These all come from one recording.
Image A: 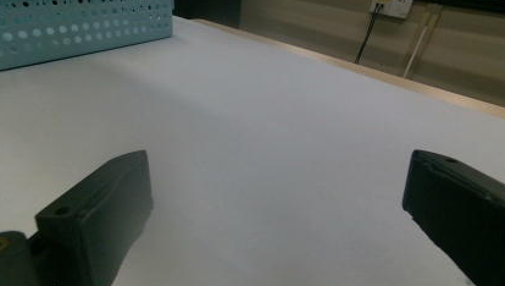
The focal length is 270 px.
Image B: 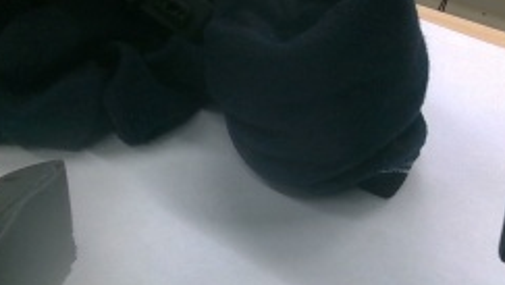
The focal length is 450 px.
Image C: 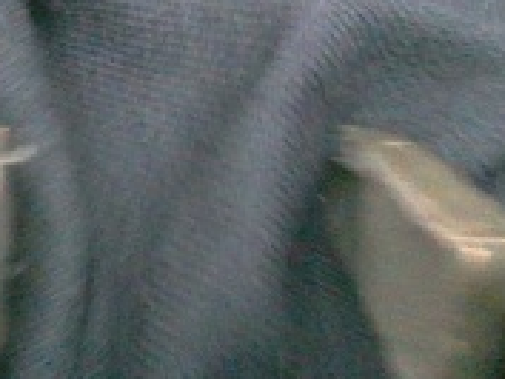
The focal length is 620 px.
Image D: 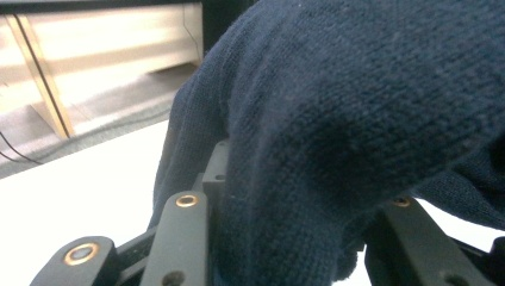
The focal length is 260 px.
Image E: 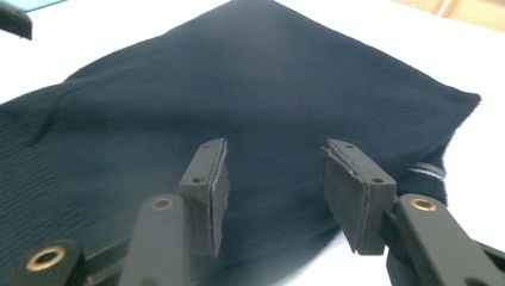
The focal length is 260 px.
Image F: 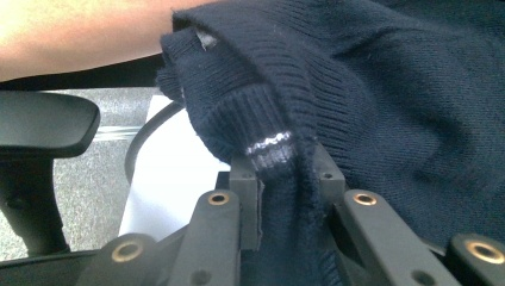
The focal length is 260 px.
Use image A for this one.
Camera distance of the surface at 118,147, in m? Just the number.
0.231
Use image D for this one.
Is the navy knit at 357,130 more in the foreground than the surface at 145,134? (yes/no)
yes
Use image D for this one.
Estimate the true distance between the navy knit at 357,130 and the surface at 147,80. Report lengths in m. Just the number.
2.166
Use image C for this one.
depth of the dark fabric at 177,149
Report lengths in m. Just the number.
0.112
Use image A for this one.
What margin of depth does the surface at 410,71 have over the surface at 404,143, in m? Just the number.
1.096
